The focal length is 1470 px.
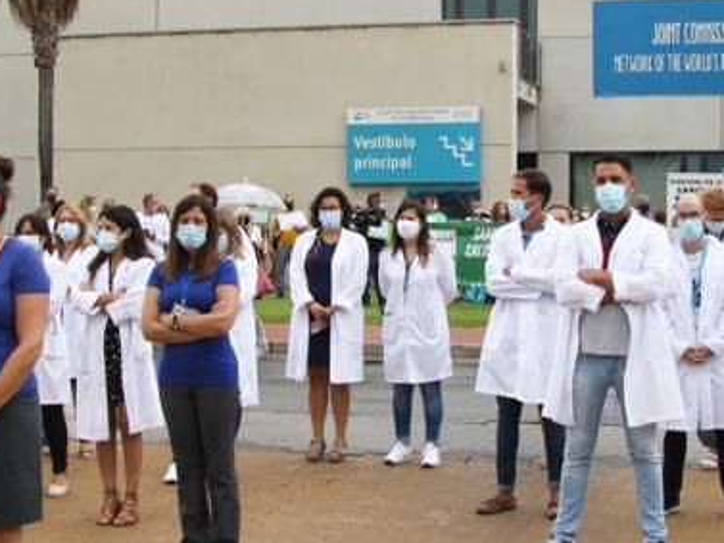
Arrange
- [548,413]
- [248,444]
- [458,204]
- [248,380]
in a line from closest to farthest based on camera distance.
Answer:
[548,413], [248,380], [248,444], [458,204]

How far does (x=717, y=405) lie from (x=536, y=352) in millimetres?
1169

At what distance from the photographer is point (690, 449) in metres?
11.6

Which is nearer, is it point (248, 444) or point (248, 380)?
point (248, 380)

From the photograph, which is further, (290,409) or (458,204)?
(458,204)

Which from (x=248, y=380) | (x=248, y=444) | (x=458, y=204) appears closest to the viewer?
(x=248, y=380)

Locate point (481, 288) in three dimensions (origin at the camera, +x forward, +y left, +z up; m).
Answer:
(24.47, -1.98, -0.28)

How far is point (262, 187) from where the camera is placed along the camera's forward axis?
2957 cm

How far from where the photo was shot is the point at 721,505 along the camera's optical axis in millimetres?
9448

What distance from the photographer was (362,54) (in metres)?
29.9

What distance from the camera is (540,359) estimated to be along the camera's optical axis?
30.5ft

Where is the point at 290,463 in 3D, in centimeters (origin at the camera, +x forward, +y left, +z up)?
(1099, 53, -142)

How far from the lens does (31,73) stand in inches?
1352

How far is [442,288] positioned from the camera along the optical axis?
1085 centimetres

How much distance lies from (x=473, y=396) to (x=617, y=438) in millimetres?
3072

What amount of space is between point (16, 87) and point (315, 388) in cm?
2490

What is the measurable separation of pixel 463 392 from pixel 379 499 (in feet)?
19.2

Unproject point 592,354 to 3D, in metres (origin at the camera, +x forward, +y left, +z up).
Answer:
(7.60, -1.19, -0.42)

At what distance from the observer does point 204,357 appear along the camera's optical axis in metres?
7.50

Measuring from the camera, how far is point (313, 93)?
99.0ft

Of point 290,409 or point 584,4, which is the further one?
point 584,4

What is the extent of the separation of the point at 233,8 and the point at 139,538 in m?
25.7

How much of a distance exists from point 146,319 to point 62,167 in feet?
81.3
